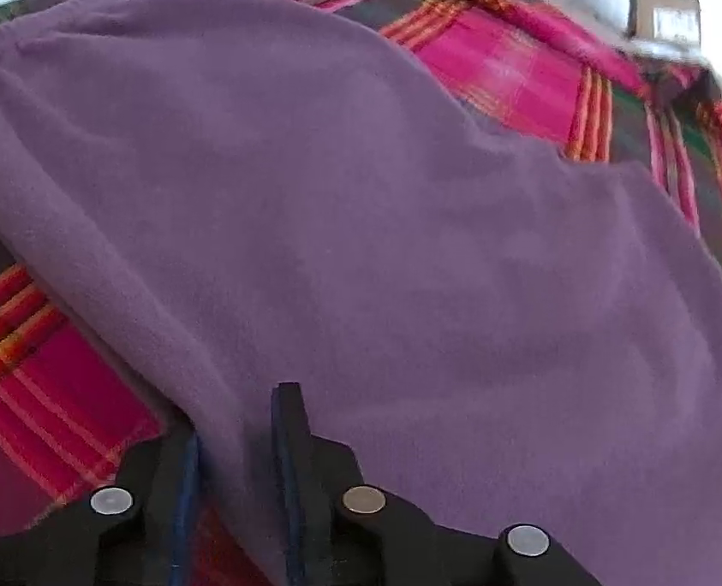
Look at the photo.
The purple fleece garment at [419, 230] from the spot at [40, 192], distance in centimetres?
That's roughly 12.2 cm.

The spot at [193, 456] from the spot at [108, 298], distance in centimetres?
That's roughly 5.8 cm.

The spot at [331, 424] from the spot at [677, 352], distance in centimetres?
That's roughly 13.6 cm.

